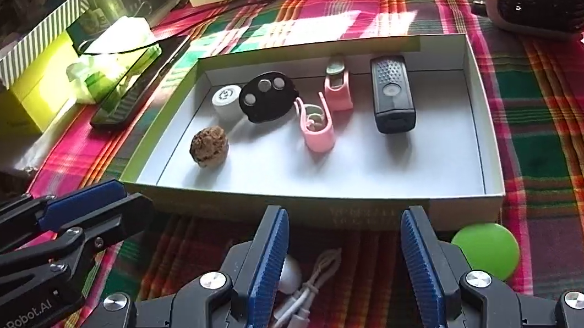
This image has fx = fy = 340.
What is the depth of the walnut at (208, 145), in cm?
24.0
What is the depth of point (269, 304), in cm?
8.3
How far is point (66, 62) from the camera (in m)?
0.401
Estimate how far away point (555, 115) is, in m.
0.218
